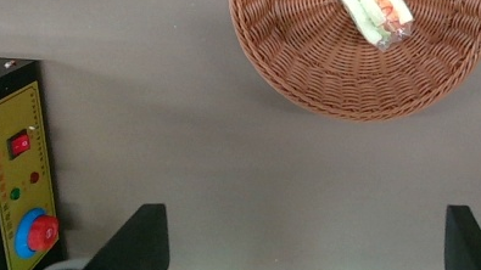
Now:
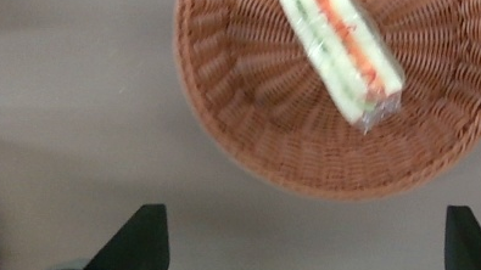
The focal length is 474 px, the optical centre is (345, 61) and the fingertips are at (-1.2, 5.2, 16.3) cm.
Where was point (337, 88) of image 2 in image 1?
[362, 17]
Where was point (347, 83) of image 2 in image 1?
[370, 14]
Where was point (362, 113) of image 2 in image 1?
[381, 38]
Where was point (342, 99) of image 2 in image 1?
[365, 26]
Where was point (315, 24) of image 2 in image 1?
out of view
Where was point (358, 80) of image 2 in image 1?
[379, 12]
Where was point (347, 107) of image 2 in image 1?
[369, 33]
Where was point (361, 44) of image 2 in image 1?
out of view
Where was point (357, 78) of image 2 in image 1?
[378, 10]
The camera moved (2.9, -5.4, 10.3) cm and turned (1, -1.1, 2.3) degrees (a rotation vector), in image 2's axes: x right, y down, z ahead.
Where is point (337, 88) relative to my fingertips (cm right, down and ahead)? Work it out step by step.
In image 1: (362, 17)
Lens distortion: small
Without the rotation = (362, 17) rotated by (-1, 1.1, -2.3) degrees = (369, 24)
Shift in y = 24 - 88 = -64 px
Pixels from centre = 24 - 61 = -37 px
Depth = (focal length × move down - pixels from centre × move ahead) / shift = (474 × (-5.4) - (-37) × 10.3) / (-64) = (-2559.6 - (-381.1)) / (-64) = -2178.5 / (-64) = 34.0 cm
Right of the camera = (x - centre x) × depth / focal length = (337 - 345) × 34.0 / 474 = -0.6 cm
Down from the camera = (y - centre y) × depth / focal length = (88 - 61) × 34.0 / 474 = 1.9 cm
From the fingertips = (right, down, depth) - fingertips = (-0.6, 1.9, 34.0) - (-1.2, 5.2, 16.3) = (0.6, -3.3, 17.7) cm
Between the fingers? no
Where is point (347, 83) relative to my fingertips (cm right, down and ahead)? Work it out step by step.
In image 1: (370, 14)
Lens distortion: small
Without the rotation = (370, 14) rotated by (-1, 1.1, -2.3) degrees = (377, 21)
Shift in y = 21 - 83 = -62 px
Pixels from centre = 21 - 61 = -40 px
Depth = (focal length × move down - pixels from centre × move ahead) / shift = (474 × (-5.4) - (-40) × 10.3) / (-62) = (-2559.6 - (-412)) / (-62) = -2147.6 / (-62) = 34.6 cm
Right of the camera = (x - centre x) × depth / focal length = (347 - 345) × 34.6 / 474 = 0.1 cm
Down from the camera = (y - centre y) × depth / focal length = (83 - 61) × 34.6 / 474 = 1.6 cm
From the fingertips = (right, down, depth) - fingertips = (0.1, 1.6, 34.6) - (-1.2, 5.2, 16.3) = (1.3, -3.6, 18.3) cm
Between the fingers? no
